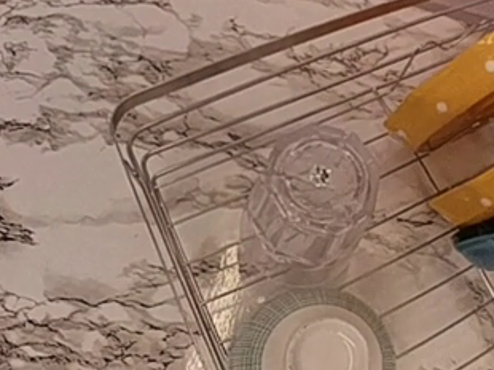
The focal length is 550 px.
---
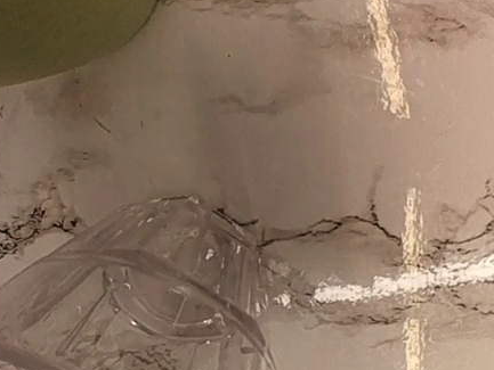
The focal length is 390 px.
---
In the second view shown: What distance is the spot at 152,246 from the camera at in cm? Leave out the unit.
13.6
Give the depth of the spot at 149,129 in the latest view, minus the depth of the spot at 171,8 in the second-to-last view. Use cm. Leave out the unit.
-36.1
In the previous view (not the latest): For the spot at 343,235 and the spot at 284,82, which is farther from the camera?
spot at 284,82
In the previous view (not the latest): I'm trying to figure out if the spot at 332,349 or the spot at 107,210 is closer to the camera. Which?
spot at 332,349
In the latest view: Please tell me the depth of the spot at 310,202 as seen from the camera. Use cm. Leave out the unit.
12.6
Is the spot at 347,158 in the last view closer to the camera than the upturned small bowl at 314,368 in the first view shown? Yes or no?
yes
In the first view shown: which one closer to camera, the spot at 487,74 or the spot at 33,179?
spot at 487,74
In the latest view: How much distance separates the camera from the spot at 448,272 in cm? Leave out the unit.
12.0
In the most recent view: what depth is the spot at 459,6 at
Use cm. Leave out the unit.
10.1
